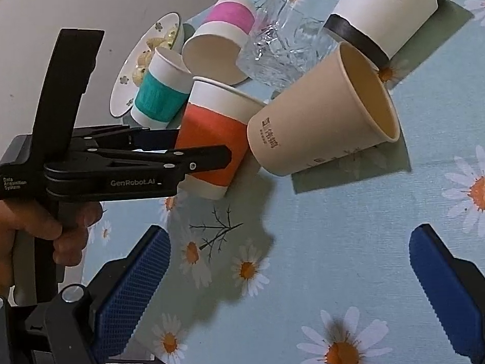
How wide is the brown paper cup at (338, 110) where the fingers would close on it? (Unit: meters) approximately 0.056 meters
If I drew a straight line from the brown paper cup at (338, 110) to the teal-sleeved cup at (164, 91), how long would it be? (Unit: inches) approximately 10.0 inches
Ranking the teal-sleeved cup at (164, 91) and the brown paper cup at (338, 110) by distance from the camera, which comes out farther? the teal-sleeved cup
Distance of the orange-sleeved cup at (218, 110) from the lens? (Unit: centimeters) approximately 24.0 centimeters
